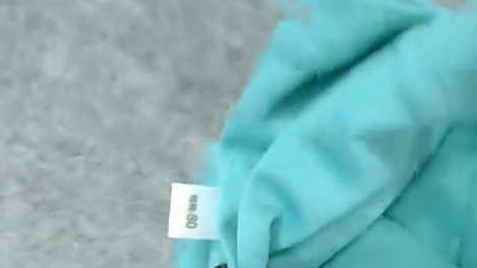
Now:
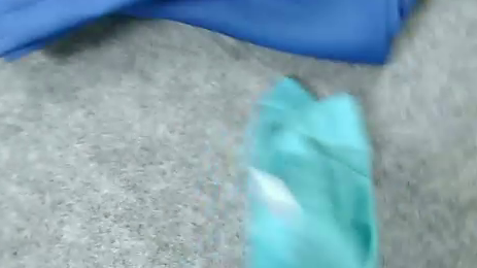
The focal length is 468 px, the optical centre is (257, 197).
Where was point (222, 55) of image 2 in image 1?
out of view
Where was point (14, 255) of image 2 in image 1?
out of view
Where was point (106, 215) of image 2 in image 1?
[105, 39]
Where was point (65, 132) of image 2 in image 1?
out of view
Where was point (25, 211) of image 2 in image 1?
out of view
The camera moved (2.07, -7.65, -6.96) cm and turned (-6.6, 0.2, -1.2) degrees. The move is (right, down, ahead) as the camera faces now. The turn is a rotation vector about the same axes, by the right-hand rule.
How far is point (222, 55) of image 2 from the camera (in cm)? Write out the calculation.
In image 1: out of view, so can't triangulate
Estimated depth ≈ 19.2 cm
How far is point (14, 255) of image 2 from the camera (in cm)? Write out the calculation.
In image 1: out of view, so can't triangulate
Estimated depth ≈ 21.8 cm
